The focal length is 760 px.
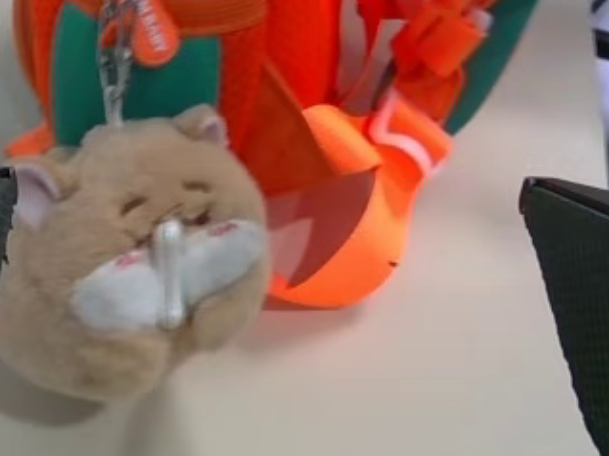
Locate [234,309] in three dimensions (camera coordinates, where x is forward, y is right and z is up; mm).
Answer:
(170, -16, -18)

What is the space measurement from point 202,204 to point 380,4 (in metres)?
0.135

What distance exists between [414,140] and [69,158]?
0.365ft

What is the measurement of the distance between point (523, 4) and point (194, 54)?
12.1 cm

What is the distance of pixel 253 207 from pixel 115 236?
33mm

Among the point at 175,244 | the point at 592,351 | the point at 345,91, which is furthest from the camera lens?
the point at 345,91

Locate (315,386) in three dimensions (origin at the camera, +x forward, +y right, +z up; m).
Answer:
(0.219, 0.002, -0.044)

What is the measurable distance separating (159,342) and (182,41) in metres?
0.068

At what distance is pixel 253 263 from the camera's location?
0.550 ft

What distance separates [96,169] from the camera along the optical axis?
0.160 m

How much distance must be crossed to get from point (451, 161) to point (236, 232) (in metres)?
0.153

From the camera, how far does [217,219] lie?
16.7 cm

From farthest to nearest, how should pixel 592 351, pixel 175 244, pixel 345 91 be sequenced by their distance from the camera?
pixel 345 91 > pixel 175 244 > pixel 592 351

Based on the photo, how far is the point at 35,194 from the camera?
15.5 cm

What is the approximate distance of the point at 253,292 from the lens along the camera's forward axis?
0.172 m

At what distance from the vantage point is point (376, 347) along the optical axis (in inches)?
9.16

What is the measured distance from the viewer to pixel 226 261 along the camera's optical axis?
163 millimetres

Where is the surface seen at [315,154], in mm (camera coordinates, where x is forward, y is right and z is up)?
(211, 3, 21)

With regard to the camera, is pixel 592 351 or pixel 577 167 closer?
pixel 592 351

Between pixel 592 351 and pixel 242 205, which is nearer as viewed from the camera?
pixel 592 351

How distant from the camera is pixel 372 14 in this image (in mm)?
273

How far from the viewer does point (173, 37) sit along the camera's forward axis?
16.4 centimetres

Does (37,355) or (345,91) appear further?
(345,91)
